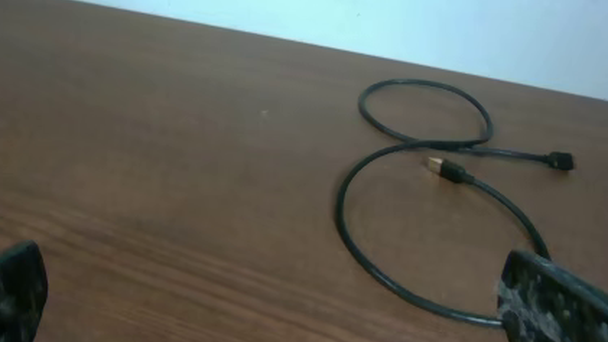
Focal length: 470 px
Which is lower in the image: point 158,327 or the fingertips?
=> Point 158,327 is lower in the image.
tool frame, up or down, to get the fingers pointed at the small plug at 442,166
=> The gripper should go down.
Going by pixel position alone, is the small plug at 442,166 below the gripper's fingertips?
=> No.
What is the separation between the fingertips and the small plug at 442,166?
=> Close to 0.342 m.
